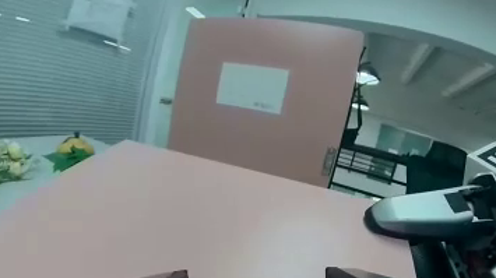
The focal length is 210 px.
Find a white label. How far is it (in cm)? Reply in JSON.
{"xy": [243, 87], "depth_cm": 25.9}
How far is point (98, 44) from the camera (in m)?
0.864
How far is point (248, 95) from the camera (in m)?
0.259
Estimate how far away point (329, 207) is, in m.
0.160
